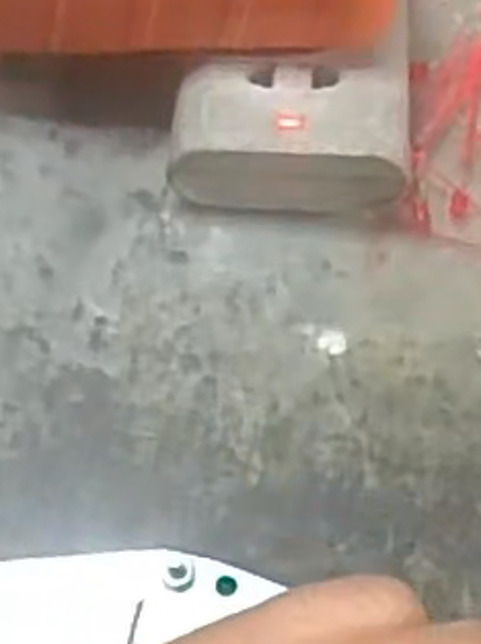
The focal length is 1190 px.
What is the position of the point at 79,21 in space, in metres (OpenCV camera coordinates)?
(-0.041, -0.077, 0.302)

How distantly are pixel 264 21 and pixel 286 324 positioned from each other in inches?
3.06

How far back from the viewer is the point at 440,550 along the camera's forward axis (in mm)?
282

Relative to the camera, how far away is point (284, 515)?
284 mm

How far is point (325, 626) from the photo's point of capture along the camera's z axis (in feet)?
0.508

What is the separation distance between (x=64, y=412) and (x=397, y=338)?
0.088m

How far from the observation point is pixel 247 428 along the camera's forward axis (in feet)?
0.965

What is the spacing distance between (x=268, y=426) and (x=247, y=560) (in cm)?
3.5

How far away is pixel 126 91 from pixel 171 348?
0.085 meters

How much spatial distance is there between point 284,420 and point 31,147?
0.108 metres

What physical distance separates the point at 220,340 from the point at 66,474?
0.053m

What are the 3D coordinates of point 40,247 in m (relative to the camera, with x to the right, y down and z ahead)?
(-0.053, -0.020, 0.317)

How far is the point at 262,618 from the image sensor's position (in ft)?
0.512

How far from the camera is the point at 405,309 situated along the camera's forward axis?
12.45 inches

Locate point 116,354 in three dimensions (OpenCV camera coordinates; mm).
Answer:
(-32, 8, 302)

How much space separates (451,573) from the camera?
280mm

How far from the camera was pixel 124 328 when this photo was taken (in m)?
0.306

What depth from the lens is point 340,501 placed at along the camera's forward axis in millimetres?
287
